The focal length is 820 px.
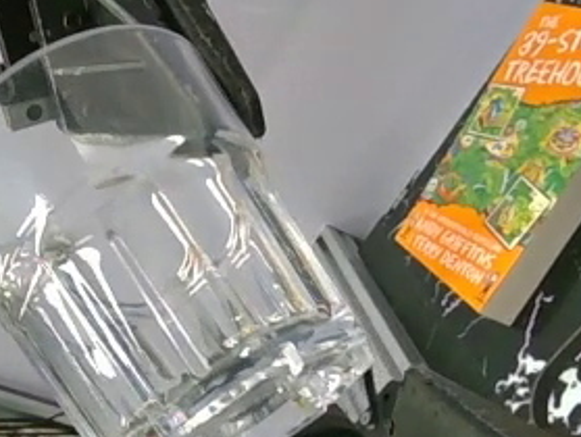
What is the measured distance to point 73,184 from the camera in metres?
0.17

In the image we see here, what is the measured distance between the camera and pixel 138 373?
0.15m

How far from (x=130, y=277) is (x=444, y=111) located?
2.079 feet

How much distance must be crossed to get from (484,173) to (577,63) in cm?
9.0

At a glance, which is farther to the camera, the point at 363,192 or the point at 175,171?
the point at 363,192

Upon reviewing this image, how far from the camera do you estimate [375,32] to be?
2.327 feet

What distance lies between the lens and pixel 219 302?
15.8cm

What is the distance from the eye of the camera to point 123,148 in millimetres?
168

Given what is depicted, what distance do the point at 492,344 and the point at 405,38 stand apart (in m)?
0.29

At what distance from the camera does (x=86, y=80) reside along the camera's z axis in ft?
0.57

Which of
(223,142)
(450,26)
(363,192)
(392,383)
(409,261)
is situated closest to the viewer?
(223,142)

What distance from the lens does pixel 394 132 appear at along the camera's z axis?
2.502 feet

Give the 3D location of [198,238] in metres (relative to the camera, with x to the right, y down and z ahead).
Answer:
(-0.019, 0.004, 0.163)

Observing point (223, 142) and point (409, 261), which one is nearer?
point (223, 142)

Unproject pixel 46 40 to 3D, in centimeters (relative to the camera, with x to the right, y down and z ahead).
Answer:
(-7.8, -5.7, 25.7)

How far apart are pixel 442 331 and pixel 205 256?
476 millimetres

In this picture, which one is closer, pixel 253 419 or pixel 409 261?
pixel 253 419

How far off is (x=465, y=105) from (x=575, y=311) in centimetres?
29.3

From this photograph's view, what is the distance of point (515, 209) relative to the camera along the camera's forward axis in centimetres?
55.5

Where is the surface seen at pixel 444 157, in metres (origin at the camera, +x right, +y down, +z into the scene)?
(0.112, -0.045, 0.640)

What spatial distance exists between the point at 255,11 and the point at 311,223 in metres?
0.21

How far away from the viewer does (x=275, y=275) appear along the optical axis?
16.5 centimetres

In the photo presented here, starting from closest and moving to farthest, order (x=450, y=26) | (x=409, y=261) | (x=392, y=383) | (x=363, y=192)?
(x=392, y=383) < (x=409, y=261) < (x=450, y=26) < (x=363, y=192)
